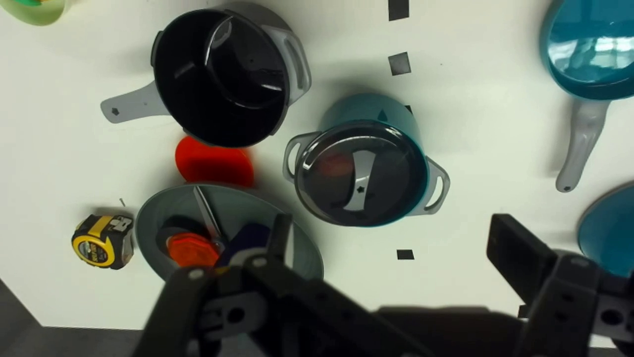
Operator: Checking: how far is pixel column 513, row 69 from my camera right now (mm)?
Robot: 334
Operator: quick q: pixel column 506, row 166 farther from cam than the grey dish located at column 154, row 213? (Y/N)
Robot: N.
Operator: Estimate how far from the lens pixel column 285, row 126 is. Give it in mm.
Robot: 398
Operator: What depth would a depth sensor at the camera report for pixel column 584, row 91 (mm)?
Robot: 320
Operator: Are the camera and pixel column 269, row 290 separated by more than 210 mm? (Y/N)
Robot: N.
